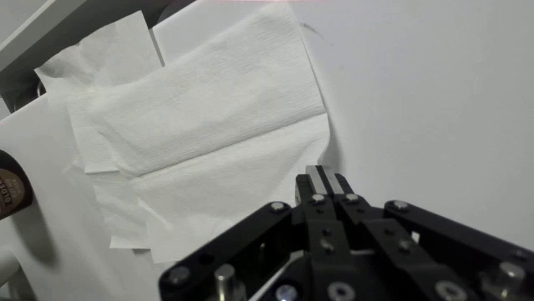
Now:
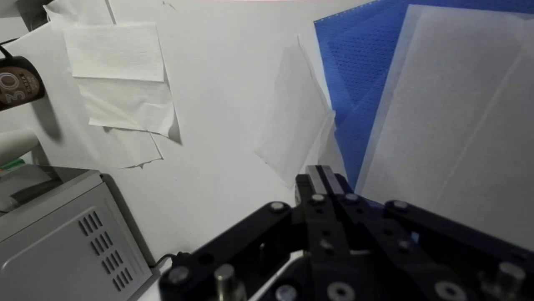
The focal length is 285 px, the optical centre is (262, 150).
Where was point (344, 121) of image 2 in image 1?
out of view
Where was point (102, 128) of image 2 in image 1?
[132, 251]
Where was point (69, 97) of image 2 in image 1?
[73, 203]
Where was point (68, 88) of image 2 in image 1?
[73, 190]
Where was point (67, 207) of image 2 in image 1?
out of view
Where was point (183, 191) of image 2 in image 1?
out of view
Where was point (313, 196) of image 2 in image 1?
on the gripper
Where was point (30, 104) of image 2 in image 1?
[9, 218]
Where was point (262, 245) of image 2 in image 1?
on the gripper
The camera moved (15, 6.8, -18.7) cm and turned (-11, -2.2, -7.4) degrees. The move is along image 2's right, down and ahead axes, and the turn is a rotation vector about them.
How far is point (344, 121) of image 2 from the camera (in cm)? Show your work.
Match in image 1: out of view, so can't triangulate
Estimated depth: about 29.1 cm
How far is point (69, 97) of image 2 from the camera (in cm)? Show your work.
Match in image 1: (73, 203)
Lens distortion: small
Without the rotation = (73, 203) rotated by (11, 2.2, 7.4) degrees = (88, 124)
Shift in y = 124 - 97 = 27 px
Pixels from centre = 124 - 150 = -26 px
Depth = (focal length * move down - pixels from centre * move ahead) / shift = (285 * 6.8 - (-26) * (-18.7)) / 27 = (1938 - 486.2) / 27 = 1451.8 / 27 = 53.8 cm
